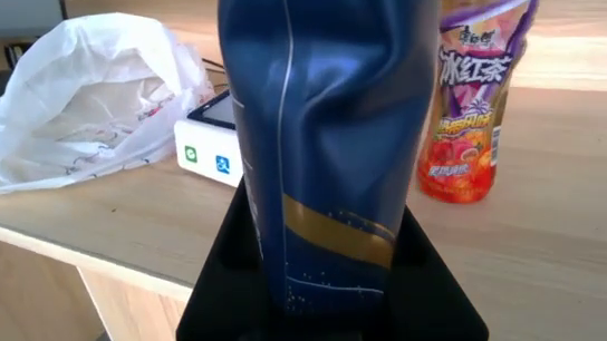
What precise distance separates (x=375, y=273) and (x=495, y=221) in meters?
0.28

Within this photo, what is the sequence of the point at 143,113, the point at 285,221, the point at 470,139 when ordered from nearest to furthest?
1. the point at 285,221
2. the point at 470,139
3. the point at 143,113

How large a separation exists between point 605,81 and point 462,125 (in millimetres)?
353

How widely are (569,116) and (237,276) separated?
51.4cm

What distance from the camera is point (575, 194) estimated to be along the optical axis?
0.34m

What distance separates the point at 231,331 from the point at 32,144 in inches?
20.04

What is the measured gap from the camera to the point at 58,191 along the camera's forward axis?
37.1cm

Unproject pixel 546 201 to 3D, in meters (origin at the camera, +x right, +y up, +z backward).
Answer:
(0.210, -0.027, -0.328)

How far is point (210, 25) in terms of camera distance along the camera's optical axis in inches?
27.31

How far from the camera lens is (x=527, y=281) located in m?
0.26

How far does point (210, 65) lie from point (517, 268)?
2.107 ft

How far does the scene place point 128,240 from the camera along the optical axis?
0.999ft

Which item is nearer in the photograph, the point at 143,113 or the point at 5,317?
the point at 143,113

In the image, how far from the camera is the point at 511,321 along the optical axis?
23.0 cm

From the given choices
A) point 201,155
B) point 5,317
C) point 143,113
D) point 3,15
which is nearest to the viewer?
point 201,155

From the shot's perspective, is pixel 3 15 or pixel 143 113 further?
pixel 3 15

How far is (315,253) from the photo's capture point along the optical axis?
0.06 metres

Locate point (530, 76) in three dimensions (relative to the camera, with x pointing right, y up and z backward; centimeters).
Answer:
(31.6, 13.2, -52.6)

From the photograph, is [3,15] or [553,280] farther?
[3,15]

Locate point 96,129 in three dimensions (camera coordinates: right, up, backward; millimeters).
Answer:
(-301, 59, -512)

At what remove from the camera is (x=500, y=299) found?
245 mm

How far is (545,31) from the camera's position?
1.616 feet

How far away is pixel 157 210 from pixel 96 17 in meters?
0.38
